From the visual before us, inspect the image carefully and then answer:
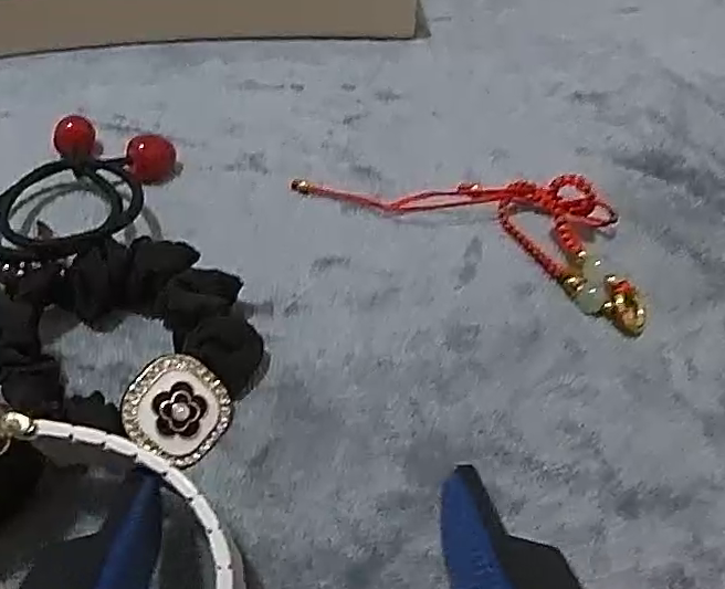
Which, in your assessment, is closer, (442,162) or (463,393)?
(463,393)

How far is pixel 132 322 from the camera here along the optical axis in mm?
167

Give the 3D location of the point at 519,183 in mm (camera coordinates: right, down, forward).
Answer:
(47, -33, 199)

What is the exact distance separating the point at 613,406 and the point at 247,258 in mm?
104

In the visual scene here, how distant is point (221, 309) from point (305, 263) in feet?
0.118

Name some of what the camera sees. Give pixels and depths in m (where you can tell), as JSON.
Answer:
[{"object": "flower charm", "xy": [178, 408], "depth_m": 0.140}, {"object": "red cord charm", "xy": [560, 232]}]

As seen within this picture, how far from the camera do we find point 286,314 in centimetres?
17.2

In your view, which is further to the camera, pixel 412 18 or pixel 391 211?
pixel 412 18

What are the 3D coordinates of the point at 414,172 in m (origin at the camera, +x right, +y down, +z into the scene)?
(0.017, -0.039, 0.217)

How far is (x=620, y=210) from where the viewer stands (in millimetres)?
204

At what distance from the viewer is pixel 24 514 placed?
0.127 metres

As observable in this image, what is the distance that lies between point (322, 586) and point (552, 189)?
12.9 centimetres

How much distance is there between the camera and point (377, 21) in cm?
29.3

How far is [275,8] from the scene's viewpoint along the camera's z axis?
11.23 inches

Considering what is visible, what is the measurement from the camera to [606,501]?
140 millimetres

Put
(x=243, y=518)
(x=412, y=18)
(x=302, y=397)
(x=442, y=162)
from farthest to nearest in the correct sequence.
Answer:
(x=412, y=18), (x=442, y=162), (x=302, y=397), (x=243, y=518)

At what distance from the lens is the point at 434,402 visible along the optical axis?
155mm

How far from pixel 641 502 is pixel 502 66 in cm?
19.8
